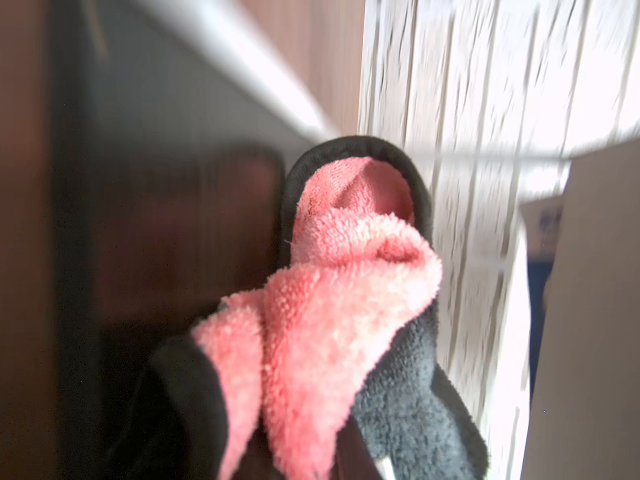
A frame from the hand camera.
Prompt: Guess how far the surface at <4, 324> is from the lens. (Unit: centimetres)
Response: 4.0cm.

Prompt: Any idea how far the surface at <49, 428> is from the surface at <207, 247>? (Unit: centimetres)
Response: 4.6cm.

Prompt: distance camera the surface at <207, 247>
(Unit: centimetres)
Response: 7.8cm.

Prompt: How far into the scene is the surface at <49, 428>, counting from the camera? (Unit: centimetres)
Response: 4.8cm.

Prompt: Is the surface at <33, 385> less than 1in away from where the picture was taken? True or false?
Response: False.

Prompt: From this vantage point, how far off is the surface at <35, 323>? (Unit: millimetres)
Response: 43mm.

